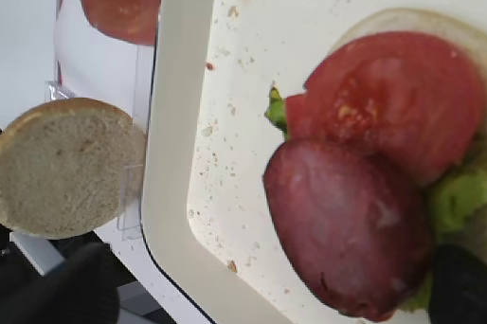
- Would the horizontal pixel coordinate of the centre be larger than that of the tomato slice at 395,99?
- No
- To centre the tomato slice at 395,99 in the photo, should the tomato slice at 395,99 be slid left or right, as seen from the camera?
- Left
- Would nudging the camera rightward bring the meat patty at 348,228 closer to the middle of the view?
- Yes
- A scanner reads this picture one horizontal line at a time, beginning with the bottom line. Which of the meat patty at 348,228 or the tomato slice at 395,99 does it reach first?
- The meat patty
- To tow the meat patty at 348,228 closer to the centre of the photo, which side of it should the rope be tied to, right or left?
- Left
